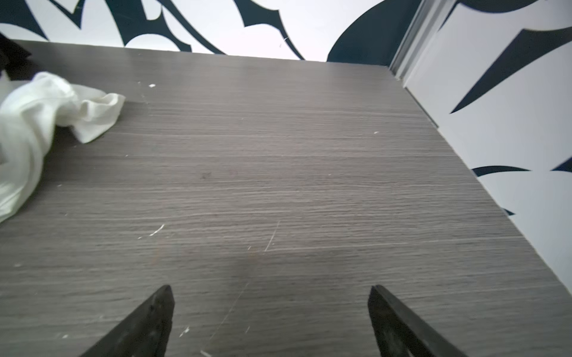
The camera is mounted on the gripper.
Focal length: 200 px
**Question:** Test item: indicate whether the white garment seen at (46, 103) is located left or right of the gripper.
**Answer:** left

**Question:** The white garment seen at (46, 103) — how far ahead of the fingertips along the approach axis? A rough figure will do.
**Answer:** 0.12 m

